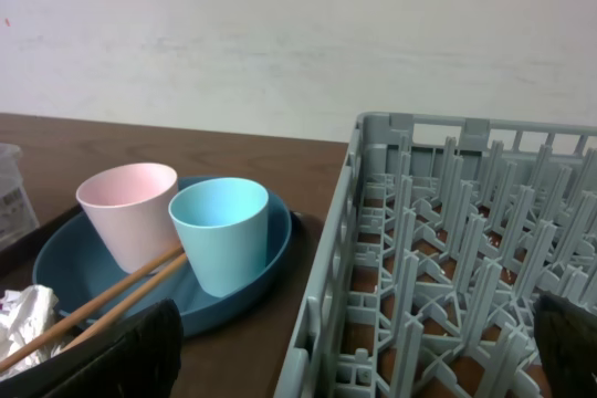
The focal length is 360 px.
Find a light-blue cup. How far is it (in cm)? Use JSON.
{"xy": [219, 208], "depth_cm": 31.4}
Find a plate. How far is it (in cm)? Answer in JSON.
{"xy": [77, 269], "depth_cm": 30.7}
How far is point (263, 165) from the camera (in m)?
0.536
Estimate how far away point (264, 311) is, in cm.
30.3
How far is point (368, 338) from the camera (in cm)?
27.7
